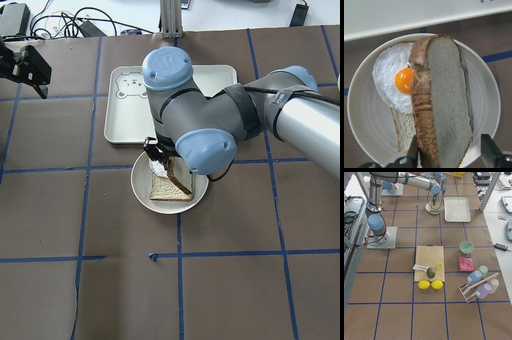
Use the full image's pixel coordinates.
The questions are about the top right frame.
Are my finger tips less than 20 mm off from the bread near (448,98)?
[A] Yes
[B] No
[B] No
